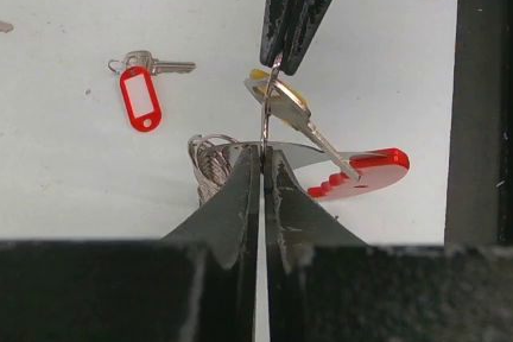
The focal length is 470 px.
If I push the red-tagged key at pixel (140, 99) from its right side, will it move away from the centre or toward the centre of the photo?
away from the centre
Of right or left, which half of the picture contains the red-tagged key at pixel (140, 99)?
left
